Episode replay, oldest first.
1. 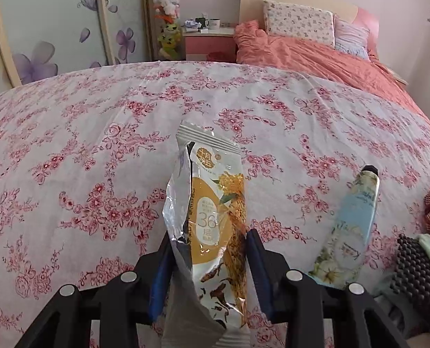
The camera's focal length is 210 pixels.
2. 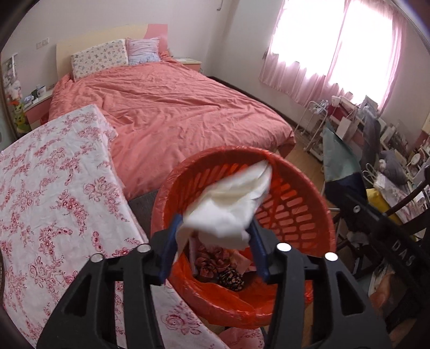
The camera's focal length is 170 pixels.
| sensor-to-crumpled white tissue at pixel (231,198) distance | 11.2 centimetres |
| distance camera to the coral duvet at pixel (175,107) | 85.3 centimetres |
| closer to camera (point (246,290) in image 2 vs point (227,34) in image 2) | point (246,290) in image 2 |
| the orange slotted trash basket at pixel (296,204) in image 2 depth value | 29.5 centimetres |
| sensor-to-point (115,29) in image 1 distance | 115.6 centimetres |
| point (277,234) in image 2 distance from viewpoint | 34.0 centimetres |
